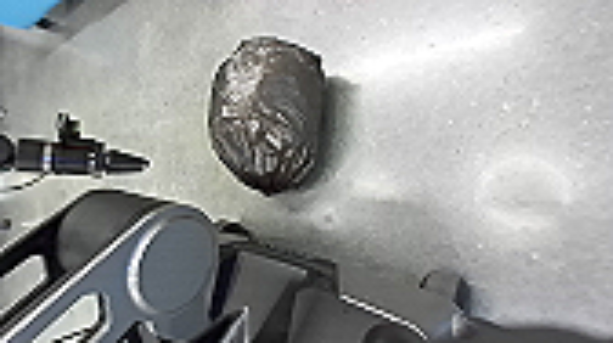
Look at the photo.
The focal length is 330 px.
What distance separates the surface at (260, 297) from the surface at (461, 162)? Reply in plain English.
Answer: roughly 18.9 inches
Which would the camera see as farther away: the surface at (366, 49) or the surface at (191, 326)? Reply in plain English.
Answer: The surface at (366, 49), I'd say.
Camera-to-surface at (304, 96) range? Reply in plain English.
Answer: It's roughly 28.5 inches from the lens.
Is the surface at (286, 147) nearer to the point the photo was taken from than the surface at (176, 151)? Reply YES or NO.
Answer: YES
